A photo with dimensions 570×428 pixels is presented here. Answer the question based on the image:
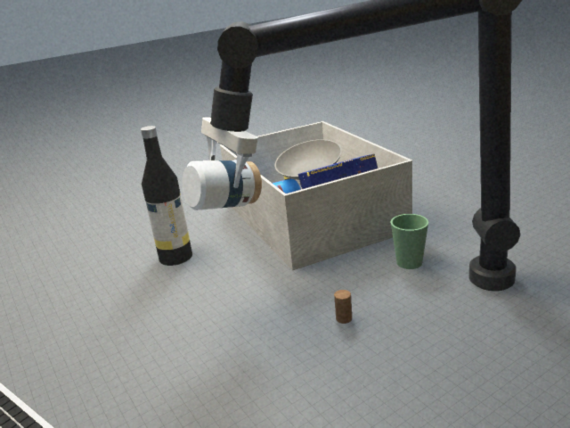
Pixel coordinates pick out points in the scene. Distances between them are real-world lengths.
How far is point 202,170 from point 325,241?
14.13 inches

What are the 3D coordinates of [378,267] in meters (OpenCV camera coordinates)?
(0.190, 0.109, 1.077)

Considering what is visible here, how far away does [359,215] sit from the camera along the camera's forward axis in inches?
44.20

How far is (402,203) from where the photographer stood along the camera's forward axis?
1161 mm

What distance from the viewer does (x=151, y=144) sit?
107.6cm

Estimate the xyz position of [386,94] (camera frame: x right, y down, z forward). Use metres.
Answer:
(0.450, -0.534, 2.369)

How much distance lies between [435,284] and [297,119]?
126.2cm

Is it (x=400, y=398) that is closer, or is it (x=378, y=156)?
(x=400, y=398)

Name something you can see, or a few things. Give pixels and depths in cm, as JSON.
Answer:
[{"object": "bowl", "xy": [307, 157], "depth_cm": 129.6}, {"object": "cup", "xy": [409, 239], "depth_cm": 102.3}, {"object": "bottle", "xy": [164, 204], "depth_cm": 110.9}, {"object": "cylinder", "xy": [343, 306], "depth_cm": 90.9}]

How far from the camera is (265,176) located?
144.6 cm

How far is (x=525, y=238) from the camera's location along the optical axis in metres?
1.124

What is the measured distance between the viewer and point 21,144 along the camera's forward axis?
2.222 meters

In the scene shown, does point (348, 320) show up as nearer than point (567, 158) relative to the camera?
Yes

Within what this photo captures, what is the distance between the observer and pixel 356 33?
80.2 cm

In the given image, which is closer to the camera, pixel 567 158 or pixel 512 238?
pixel 512 238

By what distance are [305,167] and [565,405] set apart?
0.741 metres

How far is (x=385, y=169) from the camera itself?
1.108m

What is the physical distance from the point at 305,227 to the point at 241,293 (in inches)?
7.23
